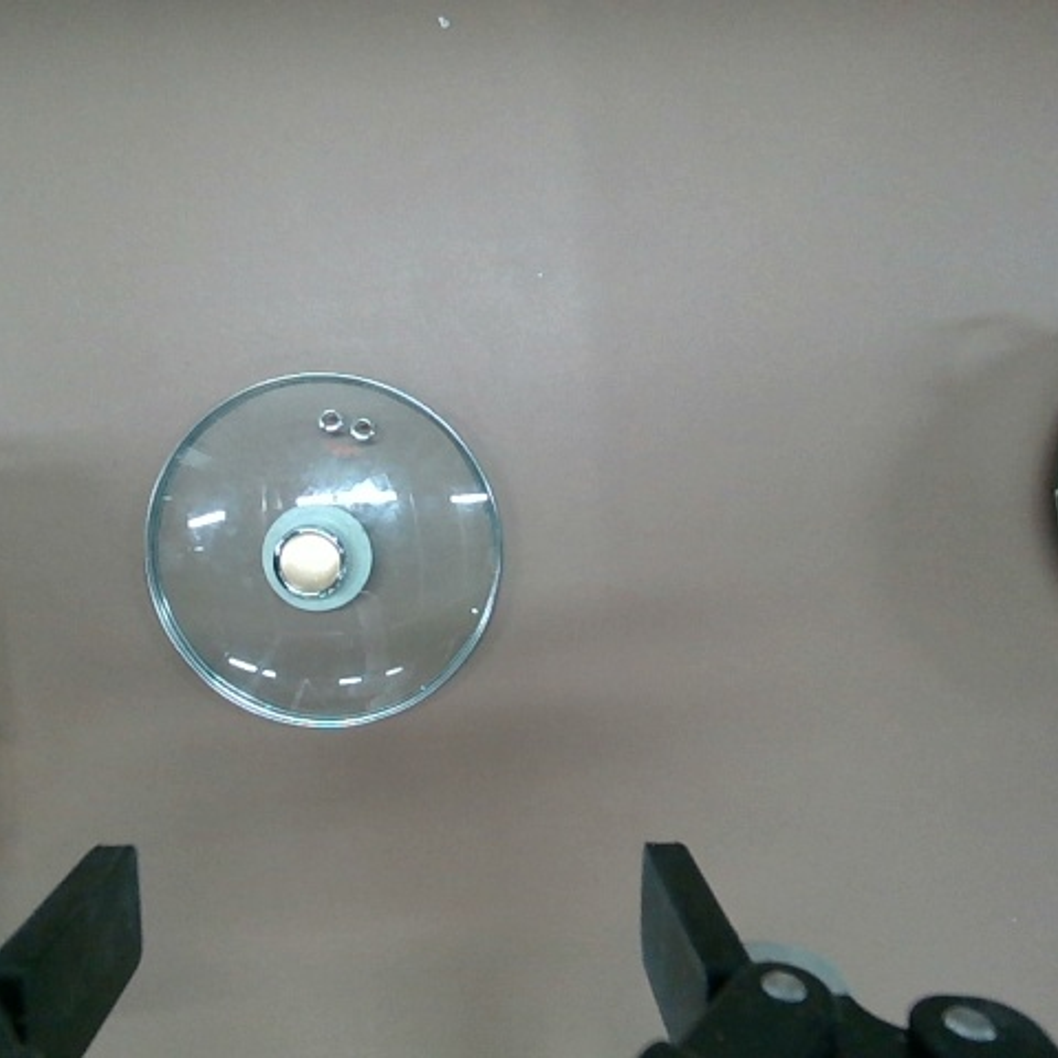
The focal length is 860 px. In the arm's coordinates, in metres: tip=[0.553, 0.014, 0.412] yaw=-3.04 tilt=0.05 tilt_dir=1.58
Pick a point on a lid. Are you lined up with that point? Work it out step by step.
Lid: pixel (325, 519)
Going straight down, the gripper lands at: (436, 545)
Error right in the picture ≈ -0.071 m
Error up in the picture ≈ 0.021 m
Picture right, in the arm's axes = (cos(yaw), sin(yaw)) = (cos(-3.04), sin(-3.04)) = (-0.995, -0.101)
Picture up, in the arm's axes = (-sin(yaw), cos(yaw)) = (0.101, -0.995)
Move = error right * picture right + error up * picture up = -0.071 * (-0.995, -0.101) + 0.021 * (0.101, -0.995) = (0.073, -0.014) m
Goal = tip + move = (0.553, 0.014) + (0.073, -0.014) = (0.626, 0.000) m
Distance to move = sqrt(0.073^2 + (-0.014)^2) = 0.074 m
Lined up (within 0.02 m)? 0.074 >= 0.02, so no
